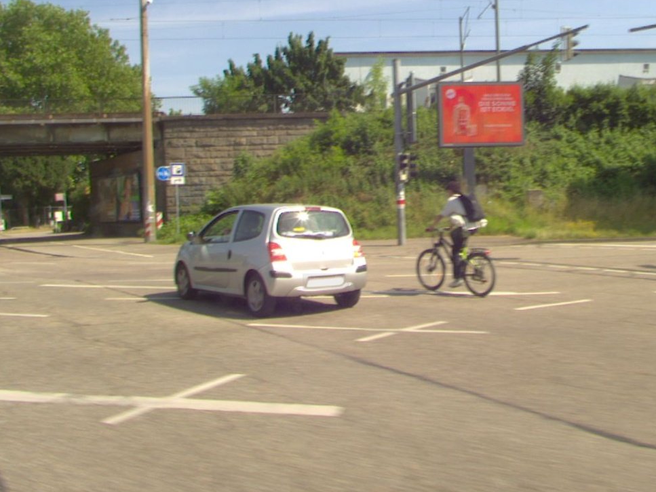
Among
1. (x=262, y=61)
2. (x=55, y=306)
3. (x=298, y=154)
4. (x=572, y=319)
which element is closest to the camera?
(x=572, y=319)

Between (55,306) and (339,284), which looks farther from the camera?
(55,306)

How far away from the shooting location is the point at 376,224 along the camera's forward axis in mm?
27524

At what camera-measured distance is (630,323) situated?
7.88 meters

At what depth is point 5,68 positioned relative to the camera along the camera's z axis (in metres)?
72.7

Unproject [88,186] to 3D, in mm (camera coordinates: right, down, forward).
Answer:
(-17666, -4326, 51745)

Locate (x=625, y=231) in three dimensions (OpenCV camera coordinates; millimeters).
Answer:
(10992, -513, 23573)

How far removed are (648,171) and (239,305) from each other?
86.7 ft

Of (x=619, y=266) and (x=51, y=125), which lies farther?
(x=51, y=125)

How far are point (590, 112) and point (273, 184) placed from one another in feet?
55.9

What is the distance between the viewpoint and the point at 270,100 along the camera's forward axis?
5343cm

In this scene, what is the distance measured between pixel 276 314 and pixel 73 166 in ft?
217

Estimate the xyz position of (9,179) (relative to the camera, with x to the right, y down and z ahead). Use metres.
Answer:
(-28.62, -5.96, 63.86)

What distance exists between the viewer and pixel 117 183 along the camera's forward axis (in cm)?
4133

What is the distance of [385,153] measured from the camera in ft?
108

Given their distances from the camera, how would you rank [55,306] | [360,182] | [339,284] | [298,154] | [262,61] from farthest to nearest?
[262,61], [298,154], [360,182], [55,306], [339,284]

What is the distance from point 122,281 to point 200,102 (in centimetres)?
2471

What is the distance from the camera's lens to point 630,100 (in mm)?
34411

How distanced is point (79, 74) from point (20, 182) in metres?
12.0

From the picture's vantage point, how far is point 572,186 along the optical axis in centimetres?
2934

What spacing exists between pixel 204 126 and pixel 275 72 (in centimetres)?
1908

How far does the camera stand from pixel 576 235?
74.5ft

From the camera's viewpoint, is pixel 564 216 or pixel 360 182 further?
pixel 360 182
